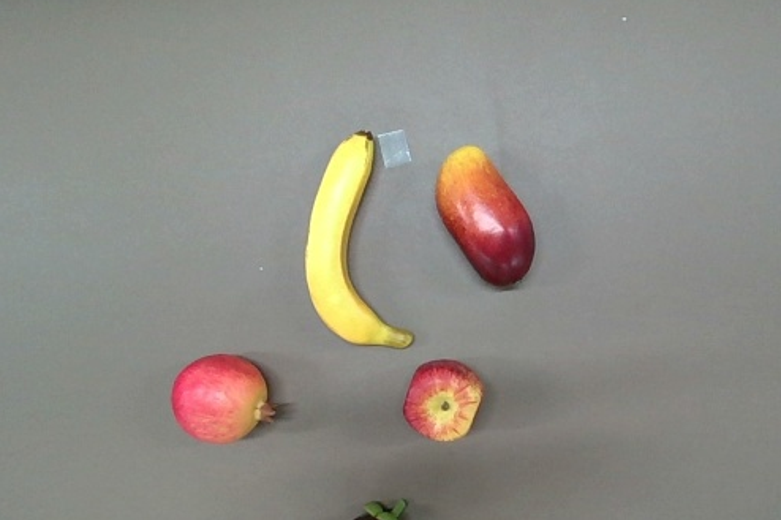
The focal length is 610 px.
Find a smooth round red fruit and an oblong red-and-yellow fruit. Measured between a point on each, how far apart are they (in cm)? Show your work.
Smooth round red fruit: at (222, 400), depth ≈ 51.1 cm
Oblong red-and-yellow fruit: at (486, 215), depth ≈ 49.7 cm
Difference in the image plane ≈ 26.7 cm
Depth difference = 51.1 - 49.7 = 1.4 cm
Total distance = √(difference in the image plane² + depth difference²) = √(26.7² + 1.4²) = 26.7 cm
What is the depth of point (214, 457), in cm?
58.1
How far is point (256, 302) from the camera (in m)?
0.56
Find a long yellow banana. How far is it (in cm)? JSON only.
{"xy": [335, 244], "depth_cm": 52.3}
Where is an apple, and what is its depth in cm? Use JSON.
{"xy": [445, 400], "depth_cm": 51.1}
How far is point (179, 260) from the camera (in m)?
0.56
